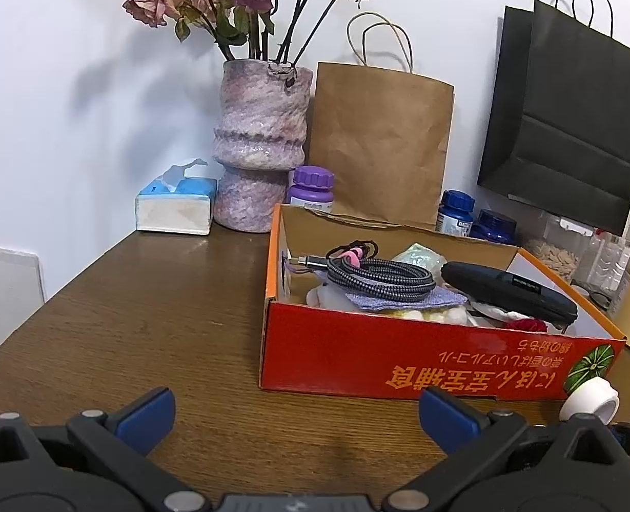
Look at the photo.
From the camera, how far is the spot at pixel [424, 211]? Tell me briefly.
Estimated at 0.552 m.
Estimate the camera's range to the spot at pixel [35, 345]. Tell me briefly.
It's about 0.238 m away.
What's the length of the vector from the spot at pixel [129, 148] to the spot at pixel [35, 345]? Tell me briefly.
Estimated: 0.467 m.
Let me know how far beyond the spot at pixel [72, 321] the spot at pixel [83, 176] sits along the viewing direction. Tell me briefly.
Just about 0.349 m.
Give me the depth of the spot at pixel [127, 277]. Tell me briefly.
The depth is 0.363 m.
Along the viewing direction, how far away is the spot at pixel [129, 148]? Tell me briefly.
Somewhere near 0.608 m.
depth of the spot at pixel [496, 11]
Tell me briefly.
The camera is 0.496 m from the spot at pixel [496, 11].
